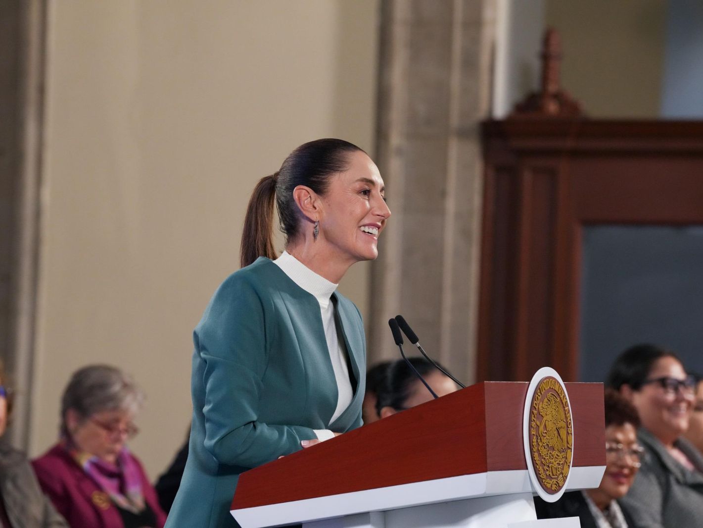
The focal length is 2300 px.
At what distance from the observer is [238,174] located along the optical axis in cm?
1317

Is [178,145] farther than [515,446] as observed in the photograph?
Yes

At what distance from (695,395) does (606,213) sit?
8.32 ft

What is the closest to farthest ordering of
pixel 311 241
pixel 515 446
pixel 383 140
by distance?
pixel 515 446 < pixel 311 241 < pixel 383 140

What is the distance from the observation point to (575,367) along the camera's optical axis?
1318 cm

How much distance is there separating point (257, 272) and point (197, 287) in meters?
8.84

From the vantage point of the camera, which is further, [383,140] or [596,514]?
[383,140]

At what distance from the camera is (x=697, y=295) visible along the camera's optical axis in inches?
533

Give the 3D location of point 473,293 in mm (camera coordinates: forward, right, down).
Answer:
(13006, 687, 169)

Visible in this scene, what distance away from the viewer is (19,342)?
1317 cm

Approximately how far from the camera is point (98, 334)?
13284mm

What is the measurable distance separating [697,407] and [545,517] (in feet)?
13.5

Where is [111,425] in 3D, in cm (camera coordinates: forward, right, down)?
(1053, -110, 74)

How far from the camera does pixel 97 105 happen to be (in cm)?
1342

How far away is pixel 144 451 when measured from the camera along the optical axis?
1313 centimetres

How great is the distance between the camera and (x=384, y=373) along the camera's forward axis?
7504 millimetres

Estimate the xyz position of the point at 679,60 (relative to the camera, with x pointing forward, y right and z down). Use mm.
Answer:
(18338, 2608, -1617)

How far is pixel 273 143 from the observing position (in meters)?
13.2

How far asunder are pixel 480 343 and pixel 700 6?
6.48 meters

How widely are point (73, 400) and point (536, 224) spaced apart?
145 inches

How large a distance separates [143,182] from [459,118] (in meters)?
1.87

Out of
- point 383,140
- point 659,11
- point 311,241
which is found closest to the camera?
point 311,241

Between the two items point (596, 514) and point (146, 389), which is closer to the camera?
point (596, 514)
